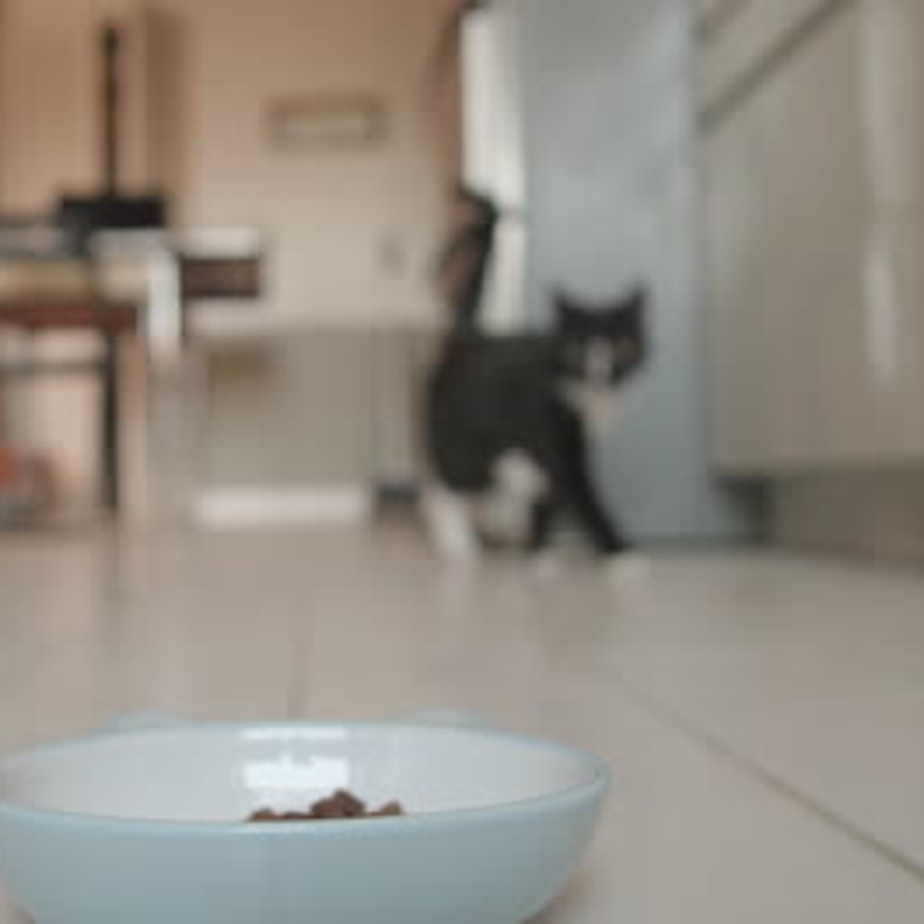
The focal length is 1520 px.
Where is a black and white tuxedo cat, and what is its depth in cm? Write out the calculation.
Location: (523, 404)
Opposite edges: (495, 211), (526, 544)
Span in the image = sqrt((526 - 495)^2 + (544 - 211)^2) = 334 px
Real span ≈ 37.0 cm
Depth = focal length * real span / span in the image = 1520 * 37.0 / 334 = 168.4 cm
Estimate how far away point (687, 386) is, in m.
1.849
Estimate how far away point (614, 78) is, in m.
1.851
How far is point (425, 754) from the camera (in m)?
0.718
